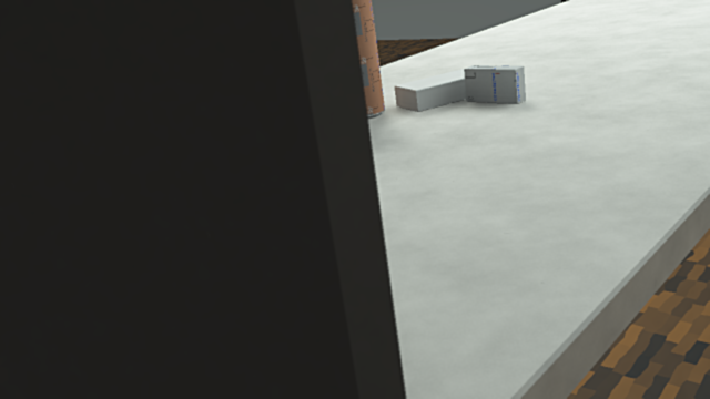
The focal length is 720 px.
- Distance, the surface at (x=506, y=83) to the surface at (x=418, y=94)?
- 4 in
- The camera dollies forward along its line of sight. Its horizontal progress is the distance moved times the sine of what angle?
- 70°
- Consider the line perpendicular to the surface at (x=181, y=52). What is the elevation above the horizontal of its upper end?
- 0°
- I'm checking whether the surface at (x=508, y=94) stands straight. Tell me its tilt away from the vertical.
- 0°
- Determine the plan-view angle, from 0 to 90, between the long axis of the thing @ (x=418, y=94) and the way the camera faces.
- 65°
